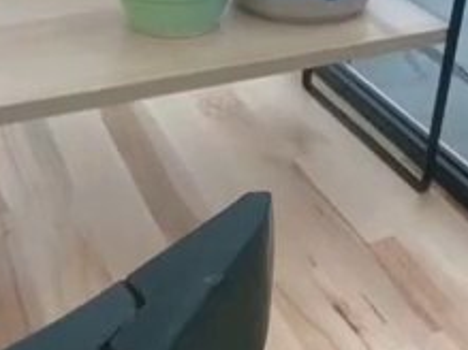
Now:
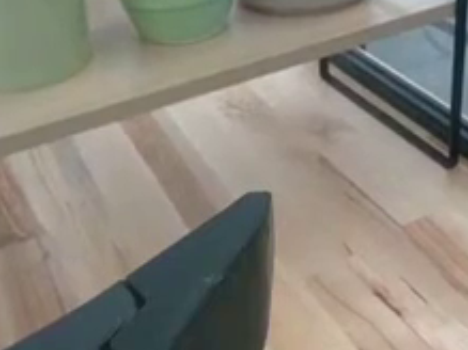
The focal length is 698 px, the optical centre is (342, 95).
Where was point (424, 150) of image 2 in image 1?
[397, 171]
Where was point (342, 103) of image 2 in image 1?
[321, 115]
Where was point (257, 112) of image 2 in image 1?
[236, 113]
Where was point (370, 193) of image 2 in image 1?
[340, 207]
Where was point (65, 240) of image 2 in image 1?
[27, 219]
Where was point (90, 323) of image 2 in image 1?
on the gripper
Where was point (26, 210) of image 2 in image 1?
out of view
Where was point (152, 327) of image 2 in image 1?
on the gripper
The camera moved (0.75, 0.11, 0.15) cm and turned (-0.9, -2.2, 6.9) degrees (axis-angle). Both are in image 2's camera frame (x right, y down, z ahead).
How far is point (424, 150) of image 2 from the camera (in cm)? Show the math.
Same point in image 1: (397, 171)
Lens distortion: small
Corrected for the turn = (397, 171) rotated by (0.9, 2.2, -6.9) degrees = (432, 151)
Shift in x = 432 − 424 = 8 px, too small to triangulate
Estimated depth ≈ 59.6 cm
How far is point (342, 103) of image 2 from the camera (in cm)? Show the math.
Same point in image 1: (321, 115)
Lens distortion: small
Corrected for the turn = (321, 115) rotated by (0.9, 2.2, -6.9) degrees = (350, 105)
Shift in x = 350 − 342 = 8 px, too small to triangulate
Estimated depth ≈ 66.9 cm
